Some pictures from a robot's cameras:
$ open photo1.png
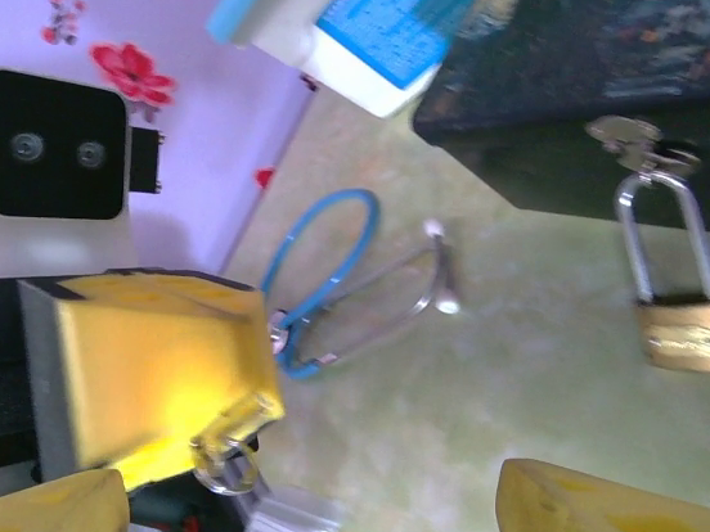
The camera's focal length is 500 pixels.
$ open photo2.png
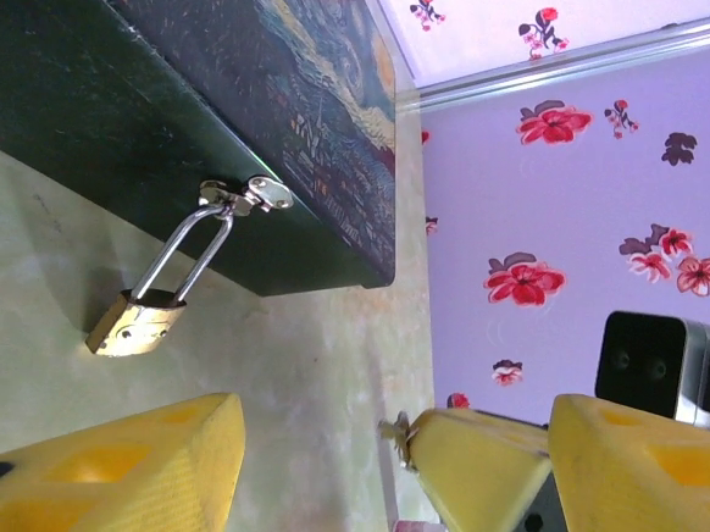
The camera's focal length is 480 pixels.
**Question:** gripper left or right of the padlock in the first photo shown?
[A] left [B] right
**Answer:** [A] left

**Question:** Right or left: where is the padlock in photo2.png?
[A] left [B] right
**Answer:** [A] left

